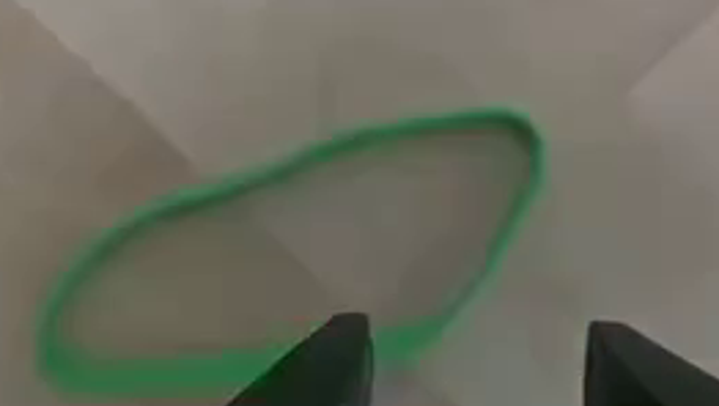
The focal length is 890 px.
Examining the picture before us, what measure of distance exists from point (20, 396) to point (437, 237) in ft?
0.225

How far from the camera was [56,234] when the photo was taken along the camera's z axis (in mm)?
131

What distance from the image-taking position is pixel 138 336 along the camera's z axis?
13.5 centimetres

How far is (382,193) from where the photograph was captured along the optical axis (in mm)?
127

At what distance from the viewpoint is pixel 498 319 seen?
5.16 inches

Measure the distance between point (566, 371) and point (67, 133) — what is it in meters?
0.080

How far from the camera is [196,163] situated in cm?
12.7

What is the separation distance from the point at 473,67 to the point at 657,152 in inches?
1.12

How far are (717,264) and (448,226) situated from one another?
0.040m

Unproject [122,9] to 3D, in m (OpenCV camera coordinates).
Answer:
(-0.032, -0.026, 0.122)

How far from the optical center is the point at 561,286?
0.424ft

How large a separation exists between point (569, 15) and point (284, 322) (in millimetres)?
60

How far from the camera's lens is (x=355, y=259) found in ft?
0.426

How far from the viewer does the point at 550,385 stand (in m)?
0.134

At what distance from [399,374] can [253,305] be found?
0.024 m

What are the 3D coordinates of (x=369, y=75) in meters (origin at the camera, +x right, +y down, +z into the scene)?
(0.001, -0.017, 0.122)

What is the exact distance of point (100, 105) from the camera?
0.126 meters

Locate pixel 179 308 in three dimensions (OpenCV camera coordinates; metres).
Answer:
(-0.026, 0.016, 0.134)
